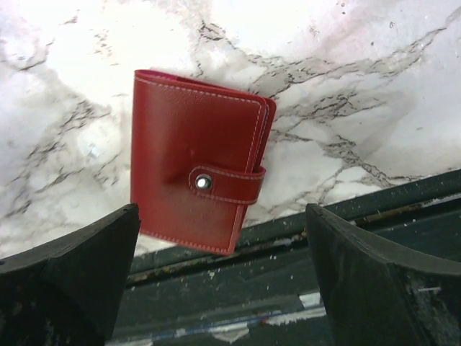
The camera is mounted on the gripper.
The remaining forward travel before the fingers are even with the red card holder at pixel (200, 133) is 3.5 centimeters.
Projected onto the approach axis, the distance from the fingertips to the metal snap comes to 2.1 centimeters.
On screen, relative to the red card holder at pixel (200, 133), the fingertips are lower.
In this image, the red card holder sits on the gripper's left.
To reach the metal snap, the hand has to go left.
